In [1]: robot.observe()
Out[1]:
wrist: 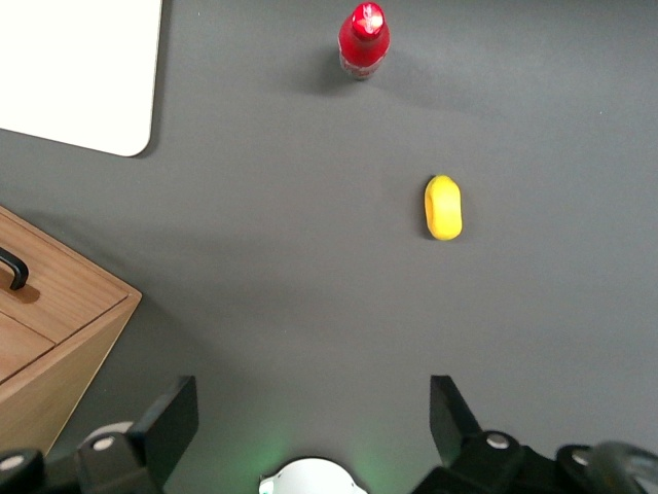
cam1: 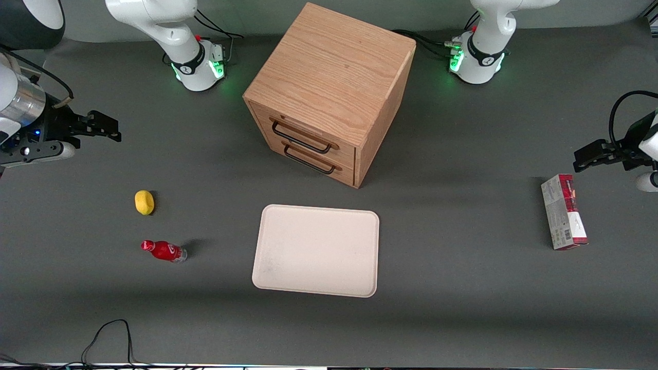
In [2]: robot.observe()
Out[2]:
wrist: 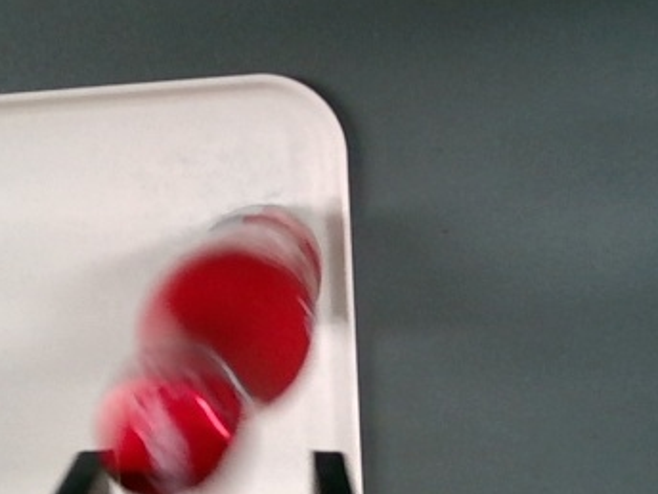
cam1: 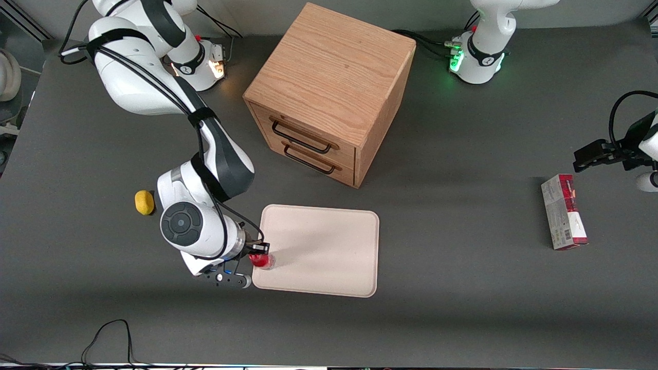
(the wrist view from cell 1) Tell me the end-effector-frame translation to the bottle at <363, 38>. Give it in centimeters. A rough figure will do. right 3 / up 21 / forward 21
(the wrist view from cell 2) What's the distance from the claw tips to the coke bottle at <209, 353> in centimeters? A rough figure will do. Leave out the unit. 4
